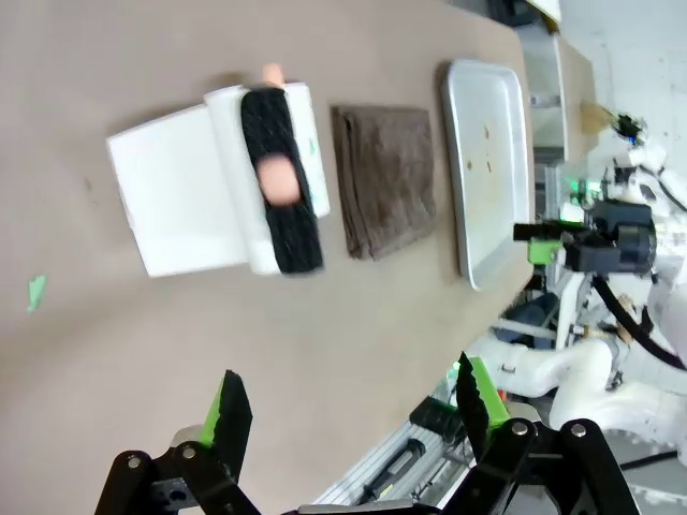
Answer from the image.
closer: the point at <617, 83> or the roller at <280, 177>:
the roller at <280, 177>
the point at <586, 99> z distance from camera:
187.9 centimeters
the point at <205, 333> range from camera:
30.0 centimeters
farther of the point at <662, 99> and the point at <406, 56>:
the point at <662, 99>
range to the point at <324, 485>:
44.8 centimeters
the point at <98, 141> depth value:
21.2 centimeters
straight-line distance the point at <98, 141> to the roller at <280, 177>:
16.1 centimeters
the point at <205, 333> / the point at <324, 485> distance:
27.9 centimeters
